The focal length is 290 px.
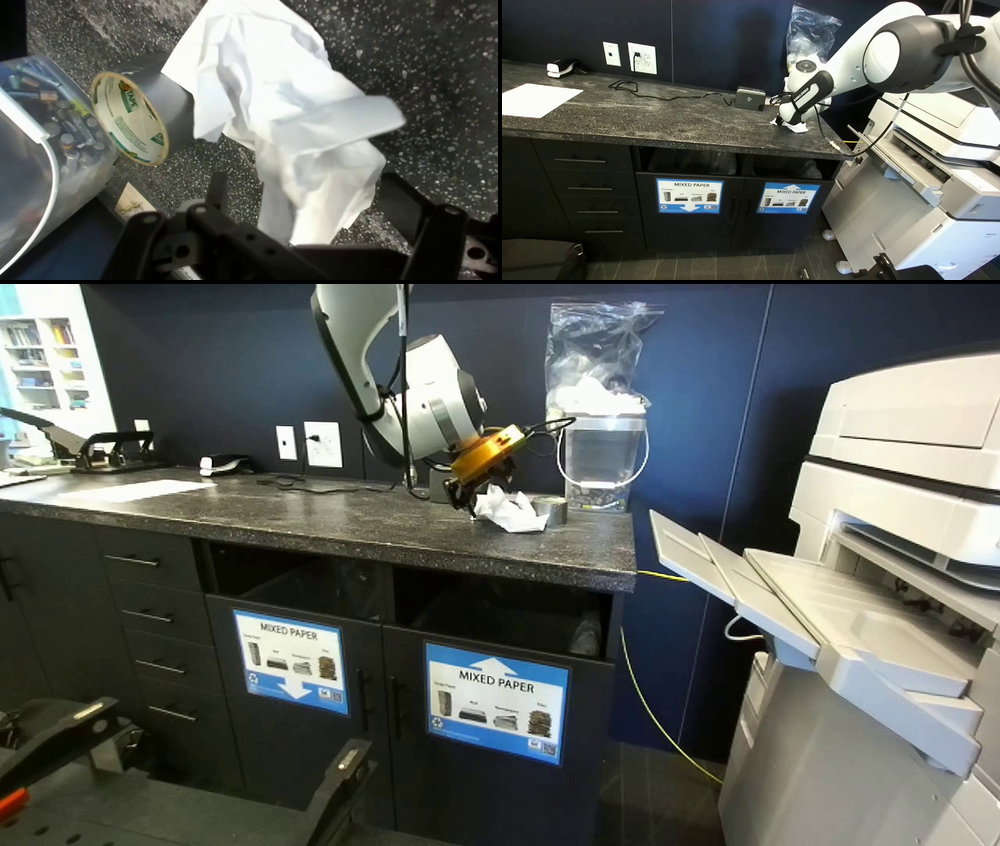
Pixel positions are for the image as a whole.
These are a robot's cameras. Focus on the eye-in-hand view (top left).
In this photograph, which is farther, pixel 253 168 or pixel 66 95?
pixel 66 95

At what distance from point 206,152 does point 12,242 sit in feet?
0.712

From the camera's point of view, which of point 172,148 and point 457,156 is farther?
point 172,148

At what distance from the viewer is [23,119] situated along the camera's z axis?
27.1 centimetres

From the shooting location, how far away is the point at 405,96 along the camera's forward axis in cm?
15.5

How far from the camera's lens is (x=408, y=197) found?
4.79 inches

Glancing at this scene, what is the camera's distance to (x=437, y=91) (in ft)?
0.478

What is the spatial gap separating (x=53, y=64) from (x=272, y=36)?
0.996 ft

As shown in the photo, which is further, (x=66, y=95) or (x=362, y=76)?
(x=66, y=95)

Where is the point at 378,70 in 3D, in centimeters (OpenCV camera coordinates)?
(7.0, -3.9, 15.5)

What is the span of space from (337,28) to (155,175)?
0.281 m

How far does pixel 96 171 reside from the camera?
356 millimetres

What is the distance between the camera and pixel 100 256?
0.472m

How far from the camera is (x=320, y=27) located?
0.159 m

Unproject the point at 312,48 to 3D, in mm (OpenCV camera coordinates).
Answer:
(36, -53, 161)

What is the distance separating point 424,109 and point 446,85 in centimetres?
1.6

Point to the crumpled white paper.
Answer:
(290,105)

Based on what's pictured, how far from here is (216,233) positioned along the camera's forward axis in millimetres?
93
